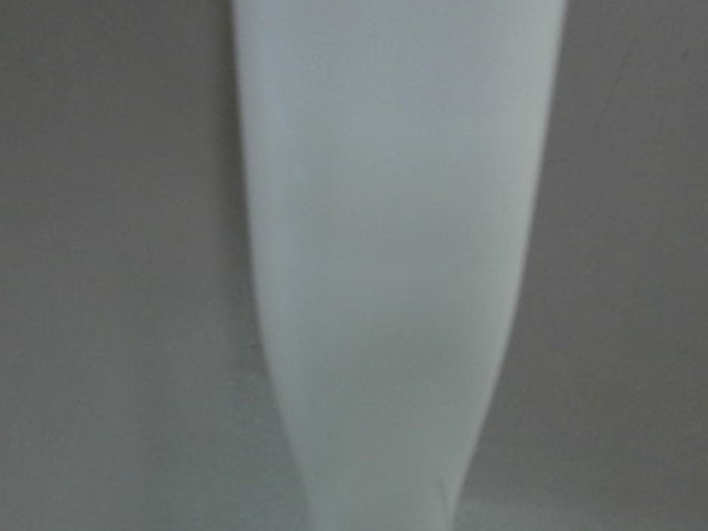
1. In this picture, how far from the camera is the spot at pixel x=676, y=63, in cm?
About 22.9 centimeters.
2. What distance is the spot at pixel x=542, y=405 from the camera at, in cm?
About 28.9 centimeters.
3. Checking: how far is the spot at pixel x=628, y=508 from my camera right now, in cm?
About 31.7 centimeters.
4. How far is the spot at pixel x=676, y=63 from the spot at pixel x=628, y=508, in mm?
About 197 millimeters.
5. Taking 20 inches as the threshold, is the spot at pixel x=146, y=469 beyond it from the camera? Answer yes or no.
No.
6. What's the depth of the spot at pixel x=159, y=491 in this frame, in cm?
About 30.4 centimeters.
